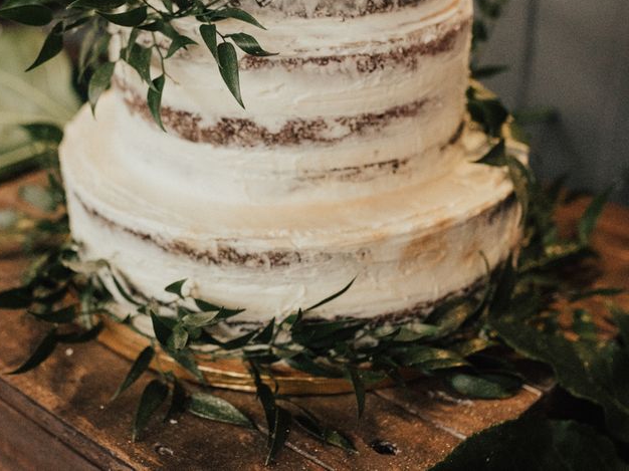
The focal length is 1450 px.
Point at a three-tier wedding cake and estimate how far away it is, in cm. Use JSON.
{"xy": [309, 103], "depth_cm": 78.5}
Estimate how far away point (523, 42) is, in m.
1.092
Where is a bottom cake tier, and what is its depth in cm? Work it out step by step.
Position in the image: (293, 236)
Edge pixels: (72, 224), (510, 248)
Span in the image = sqrt((510 - 72)^2 + (248 - 224)^2) = 439 px
Real span ≈ 24.5 cm
Distance = focal length * real span / span in the image = 1450 * 24.5 / 439 = 80.9 cm
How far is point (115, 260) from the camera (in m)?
0.840
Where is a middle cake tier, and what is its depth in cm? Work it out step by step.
Position in the image: (307, 110)
Edge pixels: (102, 150), (467, 74)
Span in the image = sqrt((467 - 102)^2 + (150 - 74)^2) = 373 px
Real span ≈ 20.6 cm
Distance = focal length * real span / span in the image = 1450 * 20.6 / 373 = 80.1 cm
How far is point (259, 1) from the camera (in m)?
0.773
